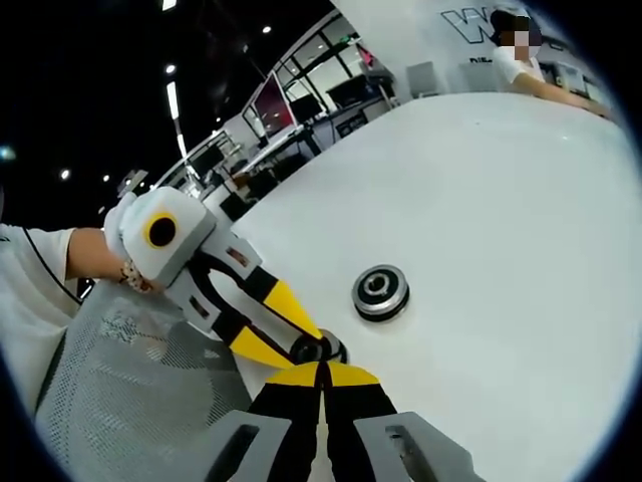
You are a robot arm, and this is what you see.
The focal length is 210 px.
Input: At what distance from the camera does point (334, 204) appear?
Output: 31.9cm
Input: What's the camera-distance offset of point (172, 106) beyond point (374, 181)?
Output: 169.7cm
Input: Is point (202, 230) less than 9.3cm out from the lens? Yes or no?
Output: no
